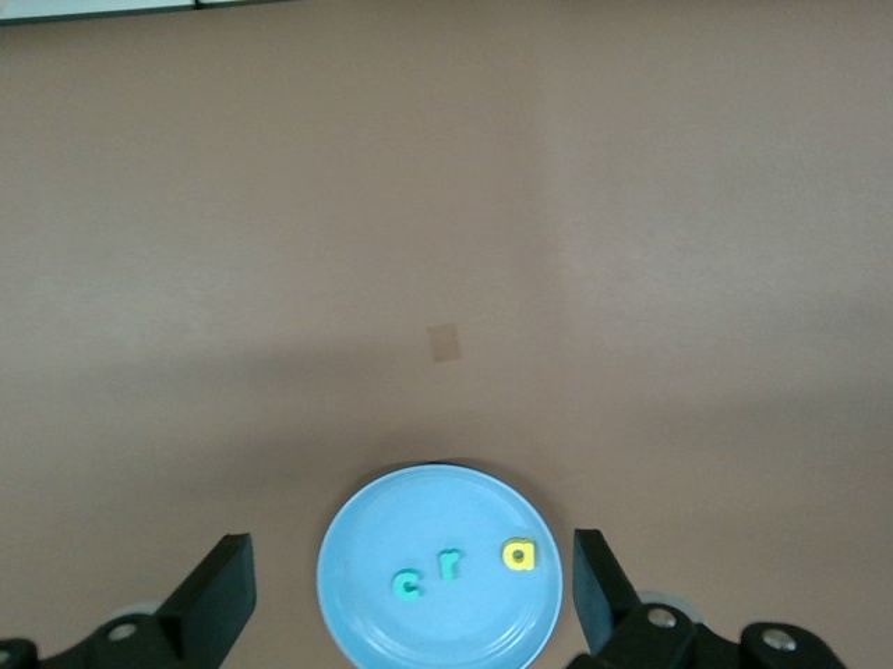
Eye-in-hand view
The Euclidean distance from the gripper fingertips to the blue plate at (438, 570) is 32.1cm.
